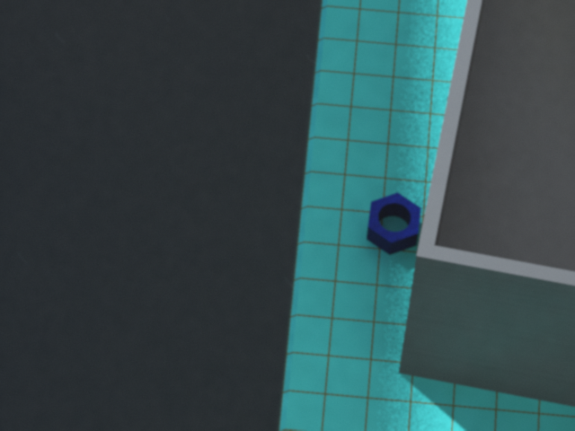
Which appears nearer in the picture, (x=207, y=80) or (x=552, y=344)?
(x=552, y=344)

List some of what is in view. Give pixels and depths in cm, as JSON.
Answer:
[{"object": "nut", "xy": [398, 210], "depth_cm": 71.8}]

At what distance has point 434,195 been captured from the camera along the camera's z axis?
0.639 meters

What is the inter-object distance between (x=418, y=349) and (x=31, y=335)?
95.9cm

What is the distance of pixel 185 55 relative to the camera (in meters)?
1.732

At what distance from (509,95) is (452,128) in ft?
0.317

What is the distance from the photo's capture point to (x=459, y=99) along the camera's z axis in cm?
65.5

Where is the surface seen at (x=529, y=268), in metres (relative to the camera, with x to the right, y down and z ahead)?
(0.067, 0.015, 0.628)

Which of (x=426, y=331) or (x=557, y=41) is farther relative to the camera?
(x=557, y=41)

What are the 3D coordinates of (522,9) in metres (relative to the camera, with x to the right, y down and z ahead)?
(0.079, -0.069, 0.760)

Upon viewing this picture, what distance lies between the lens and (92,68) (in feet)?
5.657

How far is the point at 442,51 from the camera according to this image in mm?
754

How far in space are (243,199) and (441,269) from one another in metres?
1.040

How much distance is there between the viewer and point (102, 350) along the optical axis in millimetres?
1606

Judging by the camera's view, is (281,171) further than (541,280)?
Yes

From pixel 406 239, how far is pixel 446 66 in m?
0.072

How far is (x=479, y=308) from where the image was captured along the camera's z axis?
648 mm

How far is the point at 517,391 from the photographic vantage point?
688 millimetres
